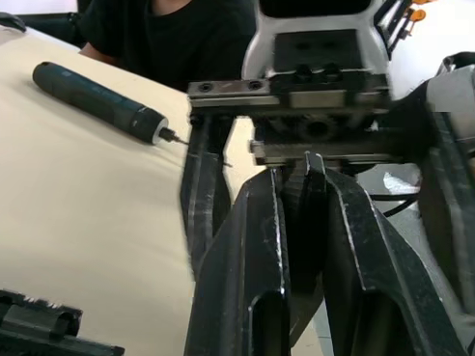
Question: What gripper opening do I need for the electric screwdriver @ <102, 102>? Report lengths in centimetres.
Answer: approximately 3.9 cm

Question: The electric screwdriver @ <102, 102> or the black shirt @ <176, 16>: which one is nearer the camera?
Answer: the electric screwdriver

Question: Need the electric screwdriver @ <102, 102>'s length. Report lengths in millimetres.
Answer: approximately 195 mm

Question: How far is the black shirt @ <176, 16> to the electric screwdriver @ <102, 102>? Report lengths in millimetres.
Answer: approximately 448 mm

